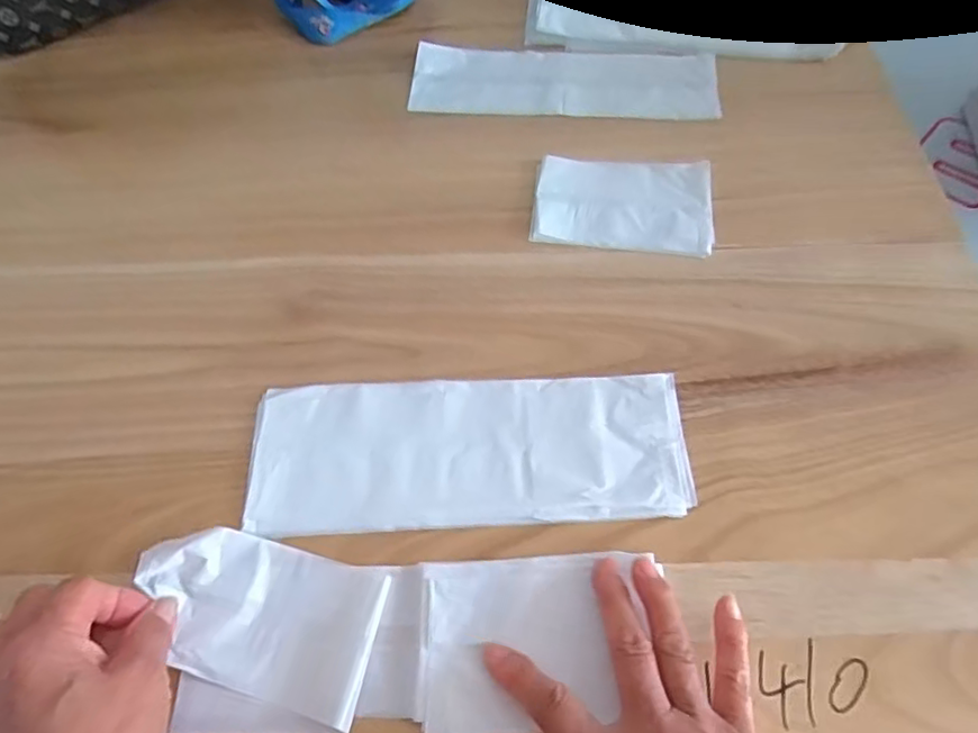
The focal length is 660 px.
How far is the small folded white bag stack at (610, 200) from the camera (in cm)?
48.5
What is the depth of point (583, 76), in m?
0.547
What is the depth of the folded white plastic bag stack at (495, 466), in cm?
39.5
